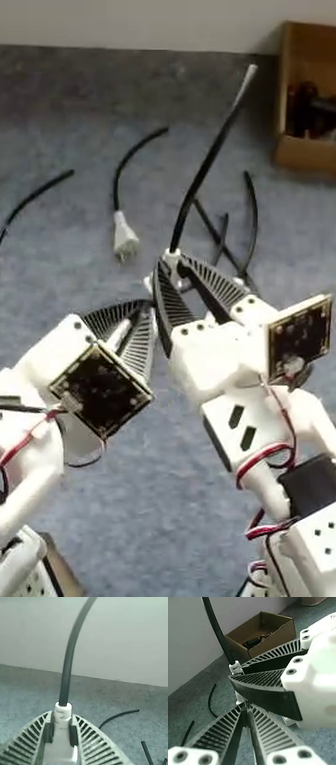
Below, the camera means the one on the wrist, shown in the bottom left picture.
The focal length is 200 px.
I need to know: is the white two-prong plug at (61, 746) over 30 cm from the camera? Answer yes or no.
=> no
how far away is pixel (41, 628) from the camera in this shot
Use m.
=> 0.536 m
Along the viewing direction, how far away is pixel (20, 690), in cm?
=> 49.6 cm
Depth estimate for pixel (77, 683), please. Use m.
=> 0.503 m
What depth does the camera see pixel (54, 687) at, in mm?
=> 493 mm
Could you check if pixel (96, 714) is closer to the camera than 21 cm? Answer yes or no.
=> no
